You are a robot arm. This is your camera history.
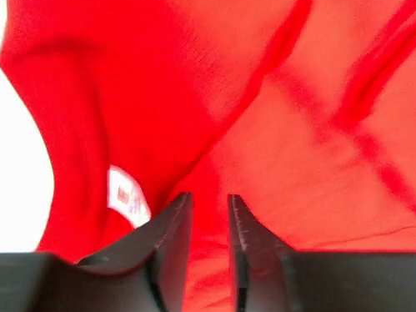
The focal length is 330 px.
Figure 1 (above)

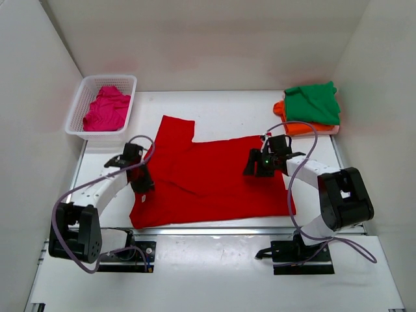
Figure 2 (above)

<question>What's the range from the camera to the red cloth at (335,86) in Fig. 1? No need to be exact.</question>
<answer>Roughly 16 cm.</answer>
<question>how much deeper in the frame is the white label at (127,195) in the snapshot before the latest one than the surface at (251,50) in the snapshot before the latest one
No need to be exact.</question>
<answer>Around 3 cm, I think.</answer>
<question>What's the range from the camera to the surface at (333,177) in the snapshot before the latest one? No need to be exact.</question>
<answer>Close to 20 cm.</answer>
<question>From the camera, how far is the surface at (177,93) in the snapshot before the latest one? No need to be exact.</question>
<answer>Somewhere near 15 cm.</answer>
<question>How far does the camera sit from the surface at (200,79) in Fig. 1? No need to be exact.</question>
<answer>The depth is 15 cm.</answer>
